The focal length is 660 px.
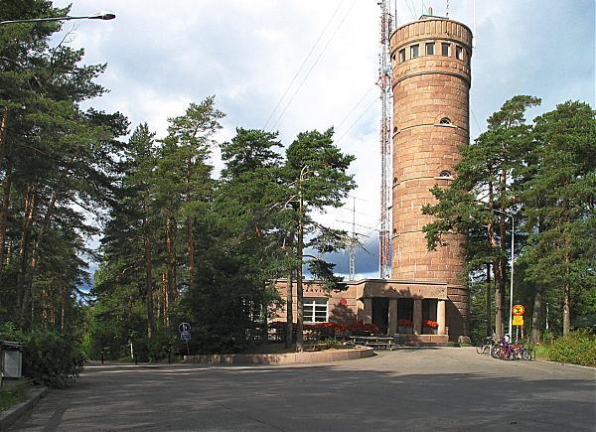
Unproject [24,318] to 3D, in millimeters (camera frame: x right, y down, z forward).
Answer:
(-14006, 5236, 33812)

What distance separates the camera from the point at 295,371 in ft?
79.6

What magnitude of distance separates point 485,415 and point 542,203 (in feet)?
89.5

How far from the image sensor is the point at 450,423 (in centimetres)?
1016

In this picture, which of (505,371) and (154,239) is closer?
(505,371)

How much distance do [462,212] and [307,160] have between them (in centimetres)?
1050

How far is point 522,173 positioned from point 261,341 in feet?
57.1

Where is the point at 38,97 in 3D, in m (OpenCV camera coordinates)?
(-9.23, -4.20, 23.47)

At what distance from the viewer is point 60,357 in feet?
58.4

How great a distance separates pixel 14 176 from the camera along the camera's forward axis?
2650 centimetres

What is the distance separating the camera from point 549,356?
99.5 feet

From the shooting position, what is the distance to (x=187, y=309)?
3603 cm

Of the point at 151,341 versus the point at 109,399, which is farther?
the point at 151,341

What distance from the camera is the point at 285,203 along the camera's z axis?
33438 mm

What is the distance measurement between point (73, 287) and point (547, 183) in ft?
147

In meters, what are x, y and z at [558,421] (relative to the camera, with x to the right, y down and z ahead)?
(4.13, 3.26, 10.46)

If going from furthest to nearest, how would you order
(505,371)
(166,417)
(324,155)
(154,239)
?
(154,239)
(324,155)
(505,371)
(166,417)

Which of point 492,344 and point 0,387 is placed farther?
point 492,344

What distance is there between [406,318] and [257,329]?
20521 mm

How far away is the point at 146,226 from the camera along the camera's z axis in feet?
142

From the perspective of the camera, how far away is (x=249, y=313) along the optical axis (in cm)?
3591

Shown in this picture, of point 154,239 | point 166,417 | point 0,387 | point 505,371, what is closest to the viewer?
point 166,417

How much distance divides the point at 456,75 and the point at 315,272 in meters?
28.4
